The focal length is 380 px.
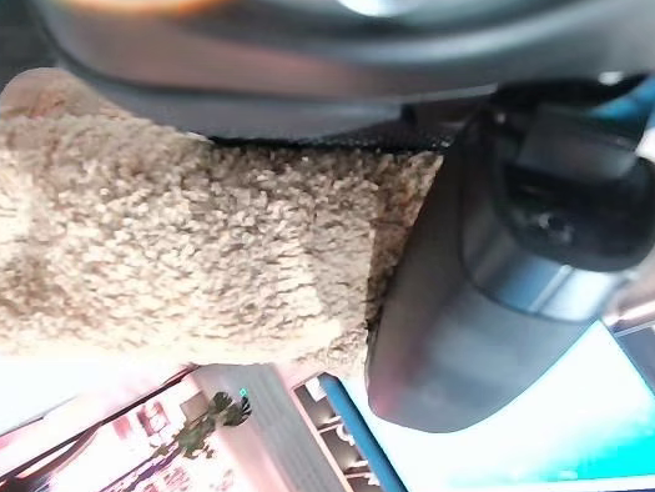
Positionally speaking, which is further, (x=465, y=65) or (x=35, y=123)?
(x=35, y=123)

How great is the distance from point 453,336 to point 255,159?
5.0cm

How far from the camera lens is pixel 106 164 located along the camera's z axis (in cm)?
8.6

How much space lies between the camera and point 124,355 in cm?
9.7

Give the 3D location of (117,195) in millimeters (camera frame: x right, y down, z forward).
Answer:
(-44, -11, 85)

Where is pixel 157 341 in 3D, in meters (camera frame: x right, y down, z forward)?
(-0.040, 0.023, 0.093)

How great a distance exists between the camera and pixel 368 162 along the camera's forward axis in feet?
0.253

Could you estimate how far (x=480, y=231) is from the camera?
5.8cm

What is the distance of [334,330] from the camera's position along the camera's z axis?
0.293 ft

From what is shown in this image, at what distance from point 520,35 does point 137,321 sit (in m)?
0.093

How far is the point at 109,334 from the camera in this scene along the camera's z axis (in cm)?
9.5

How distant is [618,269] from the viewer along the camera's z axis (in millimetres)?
51

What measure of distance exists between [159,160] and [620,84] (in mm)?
81

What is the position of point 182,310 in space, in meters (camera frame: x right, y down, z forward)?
(-0.032, 0.014, 0.088)

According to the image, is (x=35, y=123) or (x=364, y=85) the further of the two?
(x=35, y=123)

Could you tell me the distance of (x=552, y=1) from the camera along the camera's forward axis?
0.043 meters

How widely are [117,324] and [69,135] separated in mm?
44

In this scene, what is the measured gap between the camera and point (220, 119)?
7.0 centimetres

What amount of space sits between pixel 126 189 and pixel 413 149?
0.061 m

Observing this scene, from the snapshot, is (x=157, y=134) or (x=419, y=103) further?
(x=157, y=134)
